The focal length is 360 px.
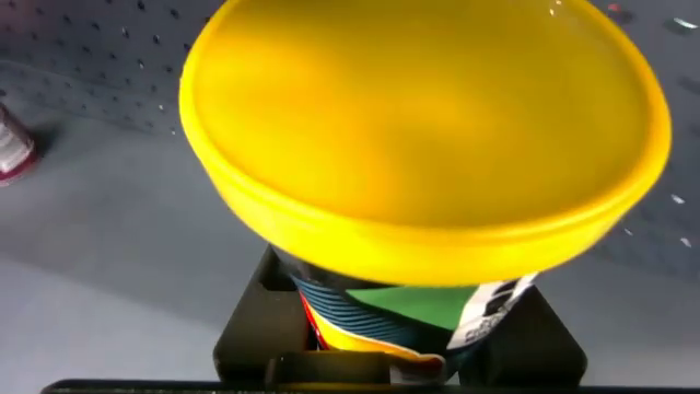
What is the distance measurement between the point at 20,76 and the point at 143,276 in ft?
0.836

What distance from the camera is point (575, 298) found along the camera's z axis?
0.291m

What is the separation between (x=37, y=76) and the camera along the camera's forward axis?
34.5 centimetres

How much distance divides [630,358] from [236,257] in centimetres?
30.7

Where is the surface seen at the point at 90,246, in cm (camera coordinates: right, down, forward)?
(-20.7, 3.8, 28.6)

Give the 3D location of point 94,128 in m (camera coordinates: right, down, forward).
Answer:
(-0.259, -0.072, 0.364)

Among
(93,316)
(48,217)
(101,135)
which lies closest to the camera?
(93,316)

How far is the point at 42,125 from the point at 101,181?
4.17 inches

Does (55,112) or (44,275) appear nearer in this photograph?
(44,275)

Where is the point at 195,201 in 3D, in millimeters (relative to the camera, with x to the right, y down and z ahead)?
(-137, 2, 320)

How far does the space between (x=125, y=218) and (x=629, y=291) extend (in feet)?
1.393

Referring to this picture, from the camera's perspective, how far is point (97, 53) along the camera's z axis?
30.2cm

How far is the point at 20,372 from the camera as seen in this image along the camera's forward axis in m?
0.231

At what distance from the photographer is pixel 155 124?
1.137 ft

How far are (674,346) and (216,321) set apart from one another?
34.3cm

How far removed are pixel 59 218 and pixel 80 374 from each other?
13.6 centimetres

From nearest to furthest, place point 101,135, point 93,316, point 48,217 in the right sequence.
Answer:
1. point 93,316
2. point 48,217
3. point 101,135

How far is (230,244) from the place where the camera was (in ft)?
0.976

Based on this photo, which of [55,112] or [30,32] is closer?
[30,32]

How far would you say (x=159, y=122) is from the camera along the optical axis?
0.344 m

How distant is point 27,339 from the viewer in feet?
0.797

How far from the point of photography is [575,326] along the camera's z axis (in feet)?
0.910

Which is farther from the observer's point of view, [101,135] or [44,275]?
[101,135]
